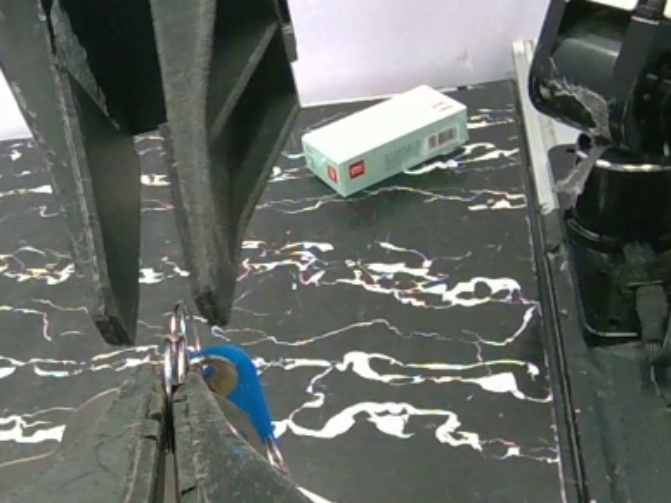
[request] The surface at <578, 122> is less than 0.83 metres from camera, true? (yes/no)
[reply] Yes
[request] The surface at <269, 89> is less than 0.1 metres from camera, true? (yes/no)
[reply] No
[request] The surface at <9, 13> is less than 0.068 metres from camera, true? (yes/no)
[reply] No
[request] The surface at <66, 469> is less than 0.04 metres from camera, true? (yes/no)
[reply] No
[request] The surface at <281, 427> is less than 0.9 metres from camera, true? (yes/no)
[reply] Yes
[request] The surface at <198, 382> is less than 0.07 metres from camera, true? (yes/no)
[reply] No
